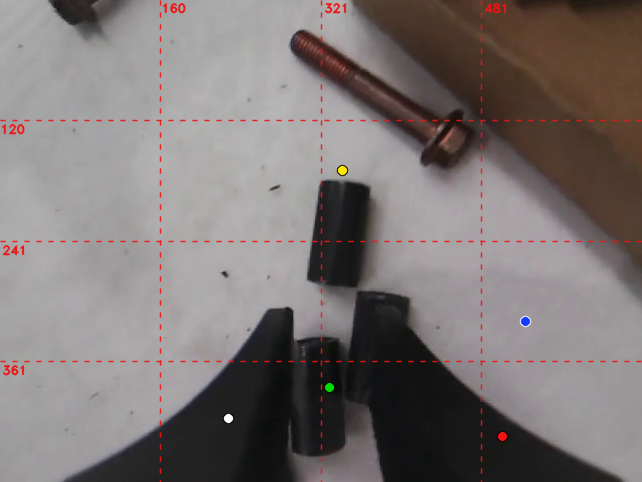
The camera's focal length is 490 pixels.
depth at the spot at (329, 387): 15 cm
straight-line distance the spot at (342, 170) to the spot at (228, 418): 11 cm
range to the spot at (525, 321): 16 cm
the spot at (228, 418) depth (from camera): 7 cm
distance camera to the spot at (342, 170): 17 cm
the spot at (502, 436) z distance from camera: 7 cm
